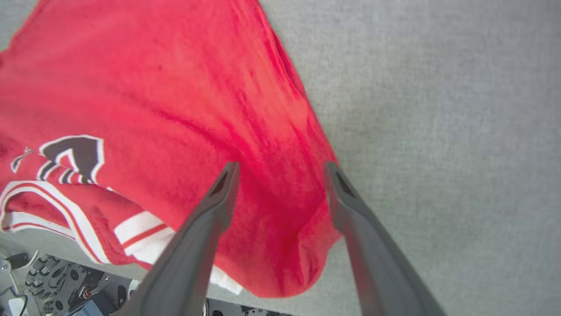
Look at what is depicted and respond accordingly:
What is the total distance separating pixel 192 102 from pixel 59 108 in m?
0.110

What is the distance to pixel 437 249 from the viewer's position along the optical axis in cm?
14.5

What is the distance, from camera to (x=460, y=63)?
0.424 feet

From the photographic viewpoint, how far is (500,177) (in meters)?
0.134

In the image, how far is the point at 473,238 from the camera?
0.141 meters

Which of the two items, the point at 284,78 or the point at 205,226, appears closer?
the point at 205,226

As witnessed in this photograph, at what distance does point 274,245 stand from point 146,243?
8.4cm

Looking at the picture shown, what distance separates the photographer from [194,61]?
142mm

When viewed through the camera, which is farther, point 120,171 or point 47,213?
point 47,213

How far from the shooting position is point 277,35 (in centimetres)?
14.1

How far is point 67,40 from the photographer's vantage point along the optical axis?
0.153 m

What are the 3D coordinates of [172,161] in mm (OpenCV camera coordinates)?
(-74, 3, 146)

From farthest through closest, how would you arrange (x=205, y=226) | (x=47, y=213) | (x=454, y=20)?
(x=47, y=213), (x=454, y=20), (x=205, y=226)

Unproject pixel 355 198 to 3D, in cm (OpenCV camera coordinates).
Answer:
(2.9, 1.6, 8.3)

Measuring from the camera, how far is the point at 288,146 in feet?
0.463

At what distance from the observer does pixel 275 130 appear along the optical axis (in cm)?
14.1

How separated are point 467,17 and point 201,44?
0.558ft

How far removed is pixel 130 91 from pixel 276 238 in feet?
0.473

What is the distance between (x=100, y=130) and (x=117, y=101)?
2.5 cm

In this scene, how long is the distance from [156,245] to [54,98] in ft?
0.459

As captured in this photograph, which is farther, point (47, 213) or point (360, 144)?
point (47, 213)

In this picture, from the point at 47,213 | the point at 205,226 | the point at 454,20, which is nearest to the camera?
the point at 205,226

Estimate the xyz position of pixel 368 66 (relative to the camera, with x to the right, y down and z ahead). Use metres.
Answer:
(0.057, -0.058, 0.136)
